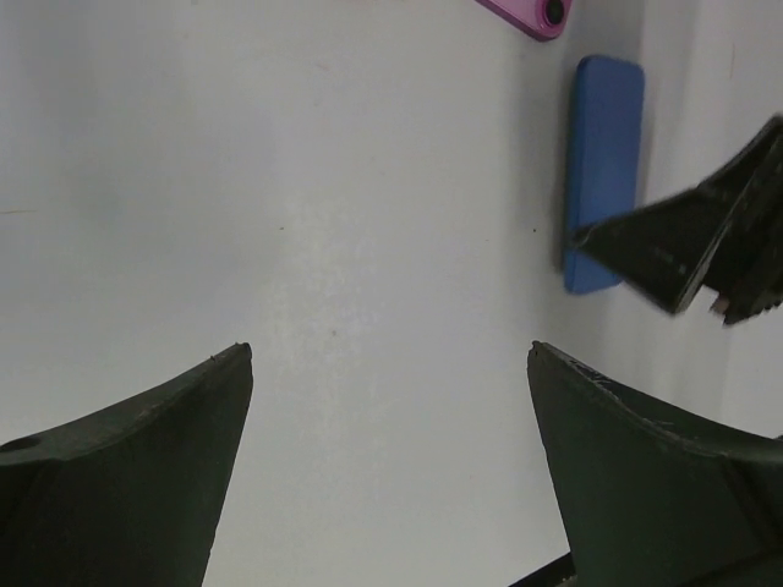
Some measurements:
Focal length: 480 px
### Tell the distance of the fingers tips to the phone at (540,23). (in centimetres) Roughly is fine.
about 22 centimeters

